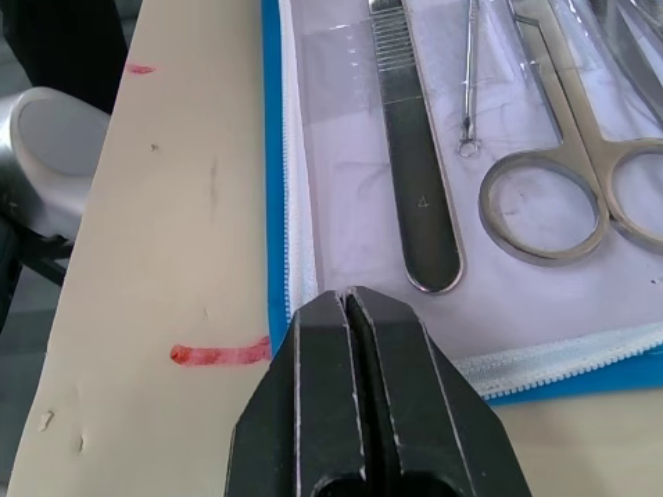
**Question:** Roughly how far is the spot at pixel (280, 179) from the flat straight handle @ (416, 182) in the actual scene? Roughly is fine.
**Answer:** It's about 1 inch.

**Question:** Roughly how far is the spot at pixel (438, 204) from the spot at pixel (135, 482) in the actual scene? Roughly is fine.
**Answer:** It's about 3 inches.

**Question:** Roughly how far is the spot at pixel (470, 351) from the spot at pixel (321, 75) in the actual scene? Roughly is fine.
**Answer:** It's about 3 inches.

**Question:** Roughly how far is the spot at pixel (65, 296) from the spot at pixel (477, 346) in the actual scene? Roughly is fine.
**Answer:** It's about 3 inches.

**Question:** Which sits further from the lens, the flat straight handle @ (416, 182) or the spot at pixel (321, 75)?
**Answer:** The spot at pixel (321, 75), by depth.

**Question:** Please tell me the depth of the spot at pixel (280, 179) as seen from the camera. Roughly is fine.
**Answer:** Close to 5 inches.

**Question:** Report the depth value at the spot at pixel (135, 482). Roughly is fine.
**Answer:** 4 inches, roughly.

